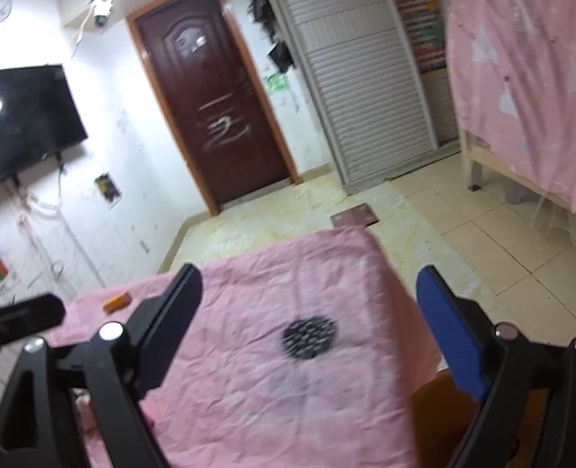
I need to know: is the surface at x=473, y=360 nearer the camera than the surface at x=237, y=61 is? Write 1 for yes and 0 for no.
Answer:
1
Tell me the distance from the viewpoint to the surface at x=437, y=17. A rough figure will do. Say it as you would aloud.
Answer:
Five feet.
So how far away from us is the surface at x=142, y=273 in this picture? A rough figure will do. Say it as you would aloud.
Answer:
Six feet.
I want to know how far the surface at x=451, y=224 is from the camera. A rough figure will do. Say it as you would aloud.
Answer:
Five feet.
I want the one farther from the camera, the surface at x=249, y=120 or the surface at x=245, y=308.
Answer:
The surface at x=249, y=120.
